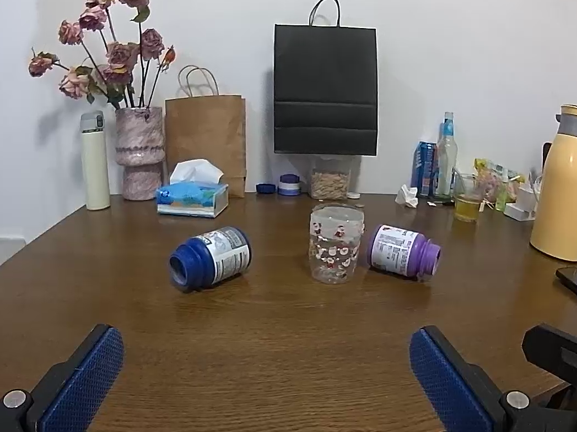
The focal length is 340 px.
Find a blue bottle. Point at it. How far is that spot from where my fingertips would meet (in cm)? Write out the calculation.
Where the fingertips would meet: pixel (264, 318), depth ≈ 13.1 cm
Blue bottle: pixel (211, 257), depth ≈ 39.4 cm
Forward = object depth - fingertip depth = 39.4 - 13.1 = 26.3 cm
Right of the fingertips ≈ -6.2 cm
Down from the fingertips ≈ -0.2 cm
Straight-line distance = √(forward² + right² + down²) = √(26.3² + (-6.2)² + (-0.2)²) = 27.0 cm
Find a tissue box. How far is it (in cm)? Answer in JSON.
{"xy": [192, 198], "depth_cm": 68.4}
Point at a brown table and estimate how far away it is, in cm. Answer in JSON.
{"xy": [268, 373], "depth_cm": 27.7}
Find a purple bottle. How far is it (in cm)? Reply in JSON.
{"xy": [403, 251], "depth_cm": 42.8}
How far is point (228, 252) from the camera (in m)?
0.411
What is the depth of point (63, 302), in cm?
36.2
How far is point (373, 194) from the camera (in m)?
0.938
